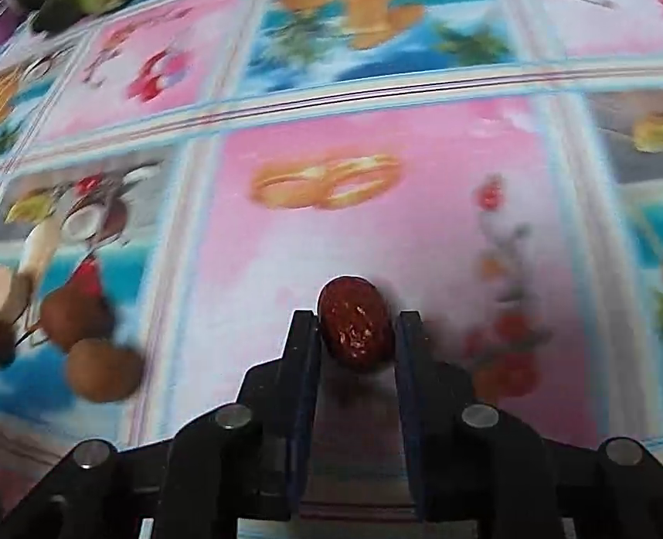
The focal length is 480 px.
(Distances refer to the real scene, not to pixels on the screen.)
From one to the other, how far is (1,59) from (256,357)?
1.378 ft

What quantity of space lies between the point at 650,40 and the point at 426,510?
0.681ft

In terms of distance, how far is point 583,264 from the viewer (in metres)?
0.126

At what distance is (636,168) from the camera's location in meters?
0.134

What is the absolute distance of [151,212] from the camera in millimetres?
180

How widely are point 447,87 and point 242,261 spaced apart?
103 mm

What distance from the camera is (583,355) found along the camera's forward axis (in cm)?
11.5

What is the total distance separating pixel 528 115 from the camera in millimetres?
157

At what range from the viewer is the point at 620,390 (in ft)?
0.350

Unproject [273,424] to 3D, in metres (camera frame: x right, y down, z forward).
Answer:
(-0.011, 0.028, 0.083)

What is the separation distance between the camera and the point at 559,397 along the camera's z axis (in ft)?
0.366

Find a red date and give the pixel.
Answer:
[355, 329]

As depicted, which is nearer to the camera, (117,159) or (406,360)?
(406,360)

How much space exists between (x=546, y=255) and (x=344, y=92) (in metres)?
0.106

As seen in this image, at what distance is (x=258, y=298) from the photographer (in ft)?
0.491

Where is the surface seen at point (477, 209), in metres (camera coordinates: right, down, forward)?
(0.046, -0.018, 0.144)

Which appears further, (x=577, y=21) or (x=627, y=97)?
(x=577, y=21)

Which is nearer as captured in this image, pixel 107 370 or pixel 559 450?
pixel 559 450
